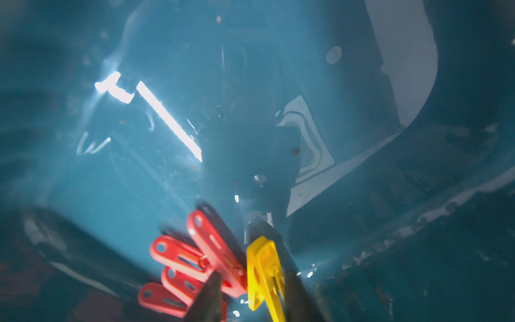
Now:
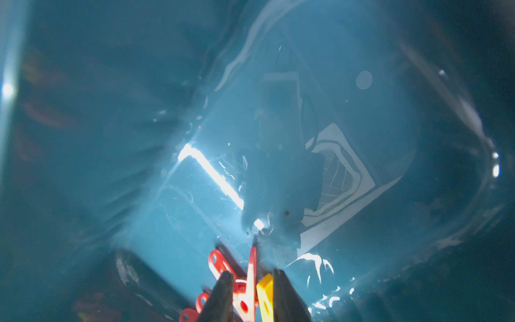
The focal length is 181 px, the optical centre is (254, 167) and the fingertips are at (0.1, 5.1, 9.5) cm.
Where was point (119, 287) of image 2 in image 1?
[33, 257]
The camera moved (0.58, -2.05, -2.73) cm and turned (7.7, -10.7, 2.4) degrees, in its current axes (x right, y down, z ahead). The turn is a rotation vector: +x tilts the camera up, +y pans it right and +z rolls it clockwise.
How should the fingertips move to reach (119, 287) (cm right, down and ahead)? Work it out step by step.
Same point in image 1: (33, 257)
Lens distortion: small
Corrected for the turn = (33, 257) rotated by (-7.7, 10.7, -2.4) degrees = (94, 277)
Parallax in x = 94 − 119 = -25 px
Pixels from centre = 94 − 254 = -160 px
Depth = (focal length × move right − pixels from centre × move ahead) / parallax = (181 × 0.58 − (-160) × (-2.73)) / (-25) = (104.98 − 436.8) / (-25) = -331.82 / (-25) = 13.3 cm
Right of the camera ≈ -10.0 cm
Down from the camera ≈ 8.2 cm
From the fingertips = (right, down, depth) − fingertips = (-10.0, 8.2, 13.3) − (0.1, 5.1, 9.5) = (-10.1, 3.1, 3.8) cm
Between the fingers? no
